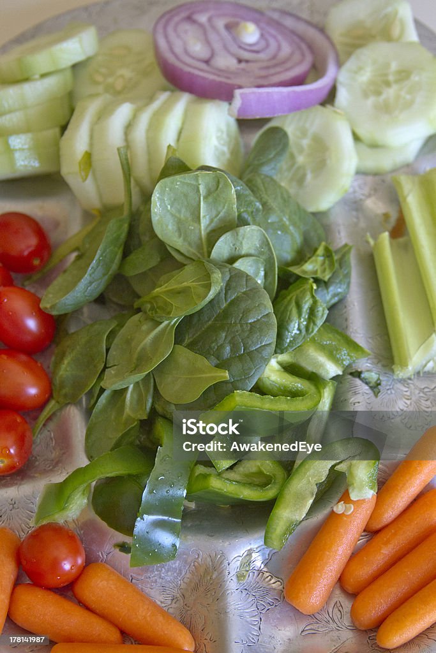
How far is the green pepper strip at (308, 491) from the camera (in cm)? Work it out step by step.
Endpoints: (266, 525), (379, 456)
Physical size ≈ 5.2 cm
Size in pixels = √((379 - 266)² + (525 - 456)²) = 132 px
Focal length ≈ 1110 px
Depth = focal length × physical size / size in pixels = 1110 × 5.2 / 132 = 43.7 cm
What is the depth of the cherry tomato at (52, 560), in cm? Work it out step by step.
Endpoints: (18, 556), (85, 556)
Physical size ≈ 2.6 cm
Size in pixels = 85 - 18 = 67 px
Depth = focal length × physical size / size in pixels = 1110 × 2.6 / 67 = 43.1 cm
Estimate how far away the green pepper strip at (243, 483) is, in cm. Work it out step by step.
Endpoints: (189, 481), (285, 481)
Physical size ≈ 3.8 cm
Size in pixels = 285 - 189 = 96 px
Depth = focal length × physical size / size in pixels = 1110 × 3.8 / 96 = 43.9 cm
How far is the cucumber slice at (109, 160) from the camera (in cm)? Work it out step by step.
Endpoints: (116, 102), (103, 205)
Physical size ≈ 4.7 cm
Size in pixels = √((116 - 103)² + (205 - 102)²) = 104 px
Depth = focal length × physical size / size in pixels = 1110 × 4.7 / 104 = 50.2 cm
